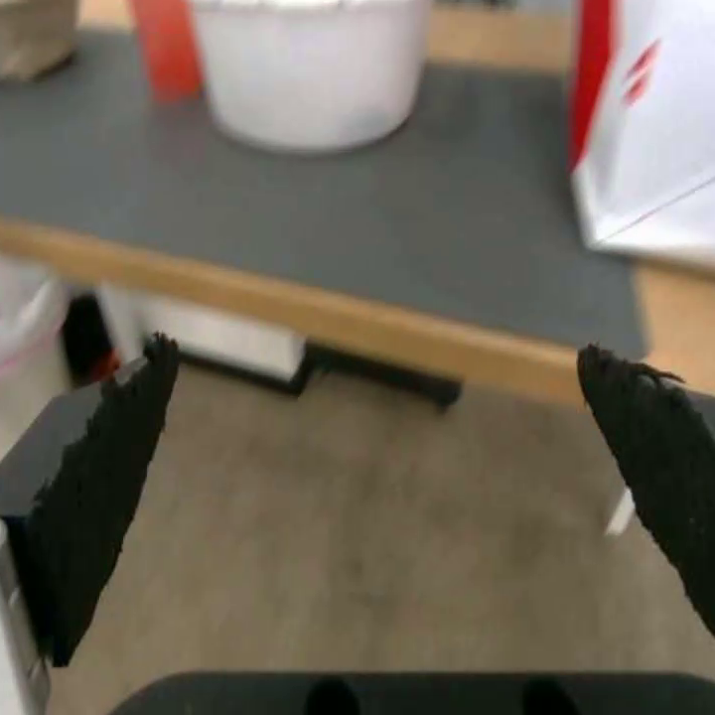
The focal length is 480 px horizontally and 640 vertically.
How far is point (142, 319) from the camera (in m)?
1.371
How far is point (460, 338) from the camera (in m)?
0.270
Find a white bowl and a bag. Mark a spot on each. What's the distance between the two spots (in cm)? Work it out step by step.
White bowl: pixel (313, 70), depth ≈ 36.1 cm
Bag: pixel (705, 129), depth ≈ 25.8 cm
Difference in the image plane ≈ 22.8 cm
Depth difference = 36.1 - 25.8 = 10.3 cm
Total distance = sqrt(difference in the image plane^2 + depth difference^2) = sqrt(22.8^2 + 10.3^2) = 25.0 cm
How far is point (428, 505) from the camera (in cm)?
114.9
